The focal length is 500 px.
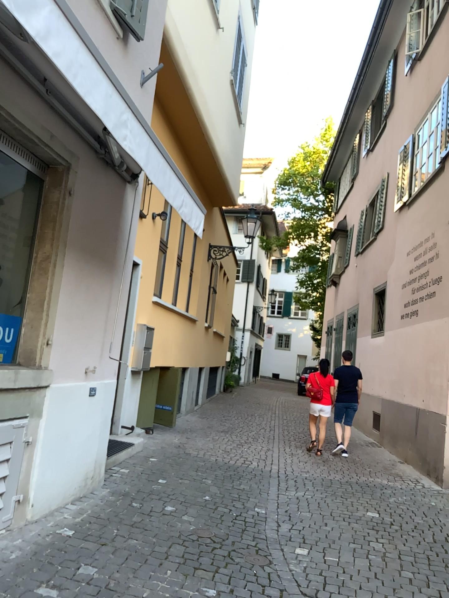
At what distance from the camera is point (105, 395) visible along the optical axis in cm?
457

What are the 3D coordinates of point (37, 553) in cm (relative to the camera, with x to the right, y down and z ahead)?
(-115, 162, 310)

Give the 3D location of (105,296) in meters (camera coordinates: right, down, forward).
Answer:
(-1.07, 0.04, 4.52)

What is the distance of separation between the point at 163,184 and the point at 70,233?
93 centimetres

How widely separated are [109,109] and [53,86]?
1113 millimetres

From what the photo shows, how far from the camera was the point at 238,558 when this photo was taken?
11.5ft

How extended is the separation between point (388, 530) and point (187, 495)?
1813 mm

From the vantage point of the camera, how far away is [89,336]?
4305 mm

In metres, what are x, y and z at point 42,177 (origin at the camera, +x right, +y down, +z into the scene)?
(-1.39, -0.88, 3.82)

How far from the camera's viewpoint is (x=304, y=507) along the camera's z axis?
4.75 metres

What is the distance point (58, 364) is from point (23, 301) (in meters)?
0.55

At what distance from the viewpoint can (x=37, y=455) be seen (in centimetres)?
356

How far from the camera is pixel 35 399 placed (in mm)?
3490

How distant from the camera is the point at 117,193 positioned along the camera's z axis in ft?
15.1

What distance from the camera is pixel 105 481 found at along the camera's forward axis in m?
4.70

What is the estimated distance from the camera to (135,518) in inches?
154

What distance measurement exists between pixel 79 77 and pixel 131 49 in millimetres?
2671

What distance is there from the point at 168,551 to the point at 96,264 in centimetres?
232
